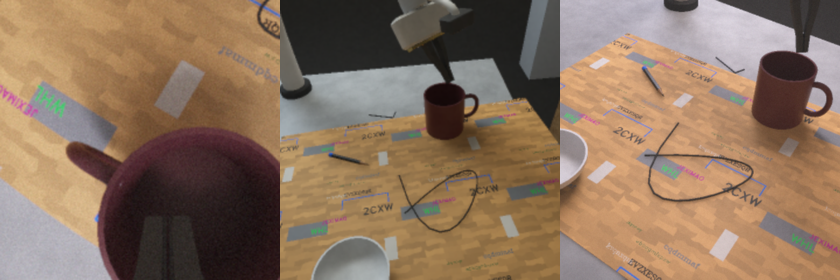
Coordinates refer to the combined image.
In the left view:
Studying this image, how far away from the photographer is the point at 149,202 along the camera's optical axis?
23.6cm

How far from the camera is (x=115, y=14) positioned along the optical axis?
25.5 centimetres

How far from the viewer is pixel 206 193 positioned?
232 mm

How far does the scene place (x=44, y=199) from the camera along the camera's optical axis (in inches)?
9.80

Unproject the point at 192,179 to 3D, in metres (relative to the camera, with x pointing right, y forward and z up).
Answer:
(0.036, 0.234, -0.028)

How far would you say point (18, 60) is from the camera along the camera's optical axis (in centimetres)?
26.2

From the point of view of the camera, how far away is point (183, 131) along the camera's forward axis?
5.74 inches

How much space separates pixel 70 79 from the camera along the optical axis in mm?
255

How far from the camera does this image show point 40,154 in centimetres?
25.2
